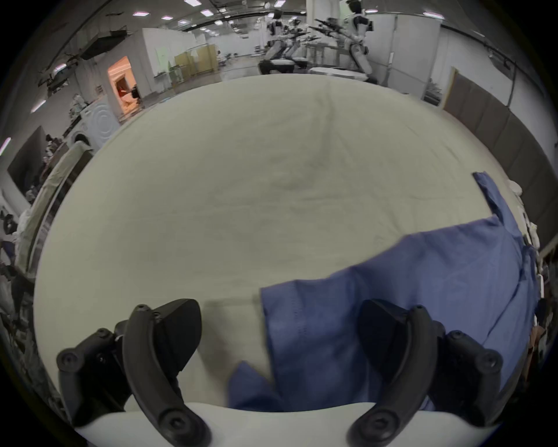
Checking: how far is pixel [214, 209] from my camera right now?
(a) 1 centimetre (b) 7 centimetres (c) 3 centimetres (d) 14 centimetres
Answer: (d)
what is distance between pixel [311, 136] and pixel [214, 209]
(a) 29 centimetres (b) 15 centimetres (c) 55 centimetres
Answer: (b)
Camera distance of pixel [351, 143]?
(a) 78 centimetres (b) 159 centimetres (c) 19 centimetres (d) 38 centimetres
Answer: (c)
I need the actual distance from pixel [409, 159] to pixel [301, 264], not the on-screen one.
(a) 22 centimetres (b) 35 centimetres
Answer: (a)
What's the depth of pixel [301, 264] in this frame?
(a) 3 centimetres (b) 11 centimetres (c) 6 centimetres (d) 2 centimetres
Answer: (b)
Looking at this photo, what's the depth of pixel [409, 159]?
(a) 2 centimetres (b) 4 centimetres (c) 17 centimetres (d) 8 centimetres
Answer: (c)
